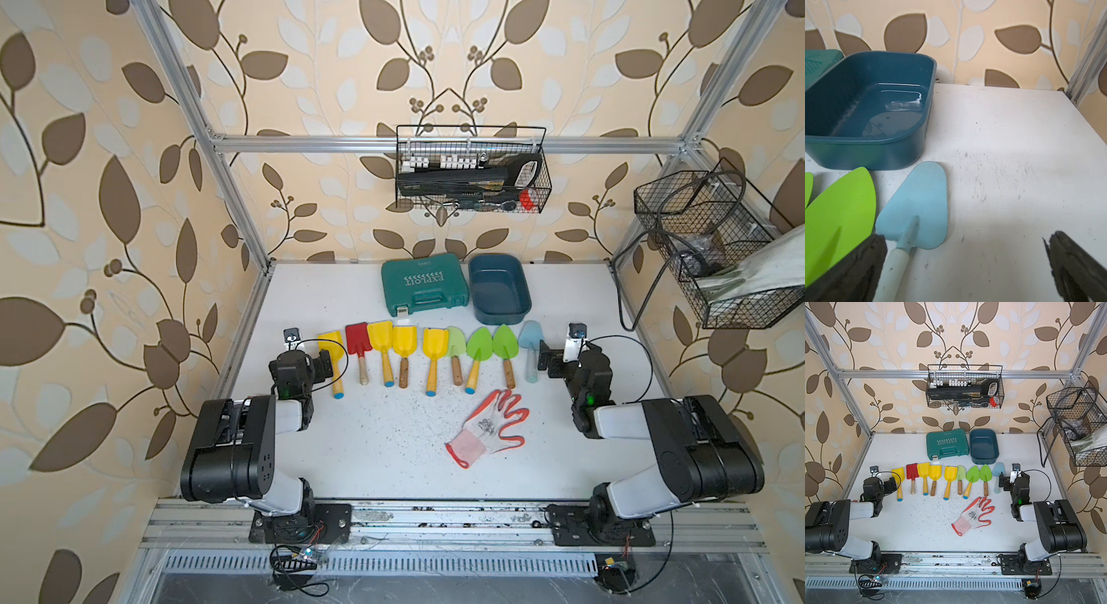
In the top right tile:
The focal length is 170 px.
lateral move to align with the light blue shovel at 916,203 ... 5.4 cm left
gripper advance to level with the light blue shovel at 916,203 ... 8.5 cm
